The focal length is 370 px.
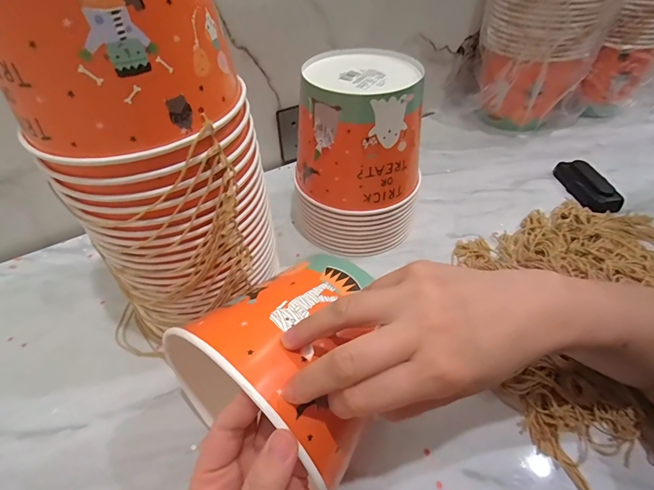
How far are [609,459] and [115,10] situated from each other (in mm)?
485

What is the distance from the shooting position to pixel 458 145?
2.200ft

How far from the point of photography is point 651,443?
0.33 meters

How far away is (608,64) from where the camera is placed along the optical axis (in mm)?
643

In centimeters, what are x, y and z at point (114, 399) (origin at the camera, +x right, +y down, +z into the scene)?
(-20.9, 15.1, 36.1)

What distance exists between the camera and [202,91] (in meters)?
0.24

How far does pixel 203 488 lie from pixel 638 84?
0.89 meters

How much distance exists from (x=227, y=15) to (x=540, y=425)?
563 millimetres

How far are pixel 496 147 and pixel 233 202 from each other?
530mm

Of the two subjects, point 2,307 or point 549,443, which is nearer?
point 549,443

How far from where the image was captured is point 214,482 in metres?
0.22

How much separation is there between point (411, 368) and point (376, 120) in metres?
0.26

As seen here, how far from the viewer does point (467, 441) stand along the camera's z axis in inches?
13.45

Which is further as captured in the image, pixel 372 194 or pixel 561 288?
pixel 372 194

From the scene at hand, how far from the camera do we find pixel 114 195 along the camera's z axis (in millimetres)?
254

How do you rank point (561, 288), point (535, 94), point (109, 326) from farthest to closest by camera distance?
point (535, 94) > point (109, 326) > point (561, 288)

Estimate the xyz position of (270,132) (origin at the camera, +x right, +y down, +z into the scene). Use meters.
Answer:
(-0.091, -0.180, 0.594)

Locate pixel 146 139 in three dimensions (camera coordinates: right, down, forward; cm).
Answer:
(-11.4, -6.6, 23.3)

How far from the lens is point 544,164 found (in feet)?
2.02

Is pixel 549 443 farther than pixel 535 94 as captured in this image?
No

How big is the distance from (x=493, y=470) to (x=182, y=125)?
36.8 centimetres

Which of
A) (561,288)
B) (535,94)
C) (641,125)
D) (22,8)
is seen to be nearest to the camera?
(22,8)

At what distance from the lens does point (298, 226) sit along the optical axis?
0.53 metres
